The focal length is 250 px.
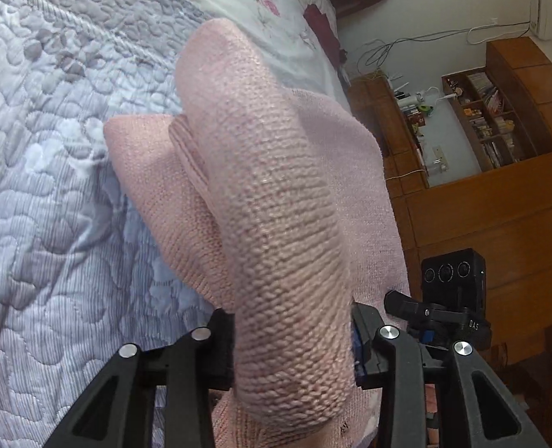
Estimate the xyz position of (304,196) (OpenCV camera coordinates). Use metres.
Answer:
(0.009, -0.009, 0.083)

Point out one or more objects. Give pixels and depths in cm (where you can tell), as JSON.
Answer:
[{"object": "pink sweater", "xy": [278, 203], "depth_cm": 7.9}, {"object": "quilt", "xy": [47, 195]}]

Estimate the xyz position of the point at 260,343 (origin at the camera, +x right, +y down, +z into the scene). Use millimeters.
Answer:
(-5, 35, 69)

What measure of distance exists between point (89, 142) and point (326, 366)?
194 millimetres

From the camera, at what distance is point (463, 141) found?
71.11 inches

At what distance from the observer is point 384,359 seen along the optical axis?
70 millimetres

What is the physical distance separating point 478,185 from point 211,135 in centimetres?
184.0

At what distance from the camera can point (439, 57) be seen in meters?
1.613

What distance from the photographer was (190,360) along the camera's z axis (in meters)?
0.067

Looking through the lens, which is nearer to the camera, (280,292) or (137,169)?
(280,292)

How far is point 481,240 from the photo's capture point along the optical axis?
47.85 inches

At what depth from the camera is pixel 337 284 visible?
80 mm

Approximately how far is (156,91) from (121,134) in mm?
100

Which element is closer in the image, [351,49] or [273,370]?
[273,370]

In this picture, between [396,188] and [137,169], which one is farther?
[396,188]

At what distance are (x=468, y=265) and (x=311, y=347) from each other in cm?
24.7

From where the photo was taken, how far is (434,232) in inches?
55.70

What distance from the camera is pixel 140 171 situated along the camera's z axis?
0.127m
